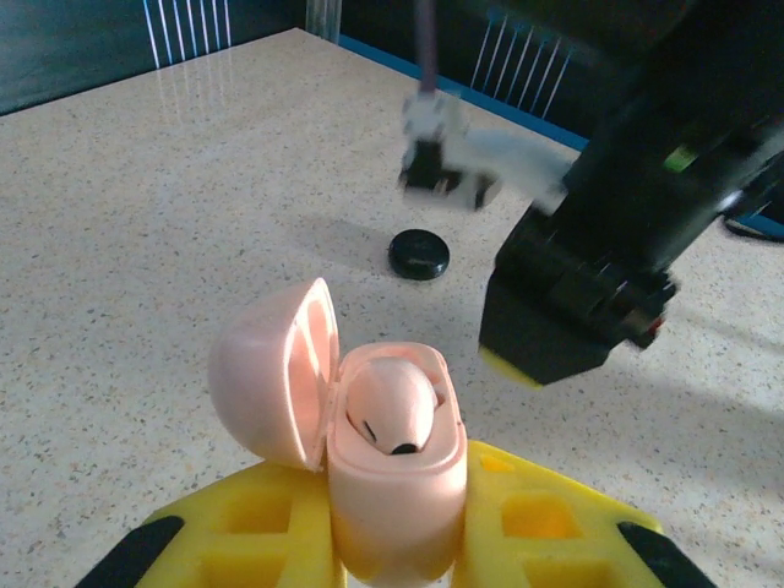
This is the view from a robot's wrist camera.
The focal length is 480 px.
[request] Do you know how wide the black round disc is, in cm?
[reply] Measured across, the black round disc comes to 4.9 centimetres.
[request] Tell me the distance from the viewpoint to the speckled table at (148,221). [cm]
[reply] The camera is separated from the speckled table by 37.5 centimetres.
[request] How long would a straight line from the black round disc at (419,254) to the pink charging case at (392,516) be, in cm?
[reply] The pink charging case lies at a distance from the black round disc of about 31.8 centimetres.
